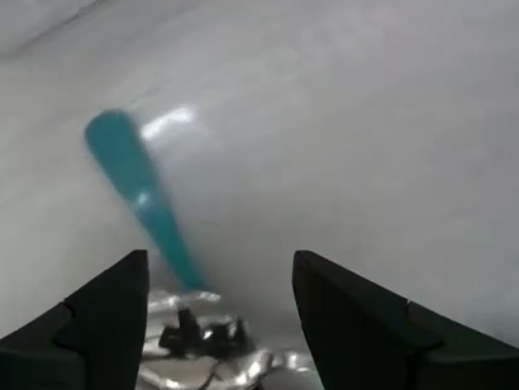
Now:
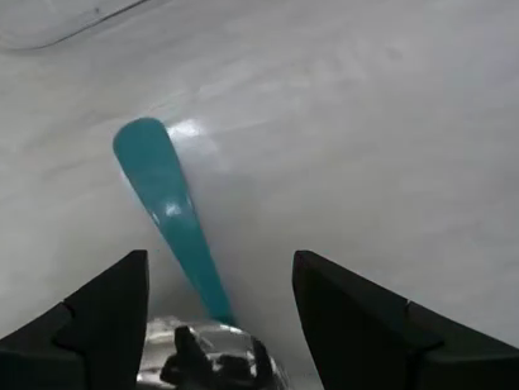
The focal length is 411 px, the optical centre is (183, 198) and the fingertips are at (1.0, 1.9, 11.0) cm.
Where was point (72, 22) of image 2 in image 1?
[46, 20]
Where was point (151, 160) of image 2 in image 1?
[121, 152]
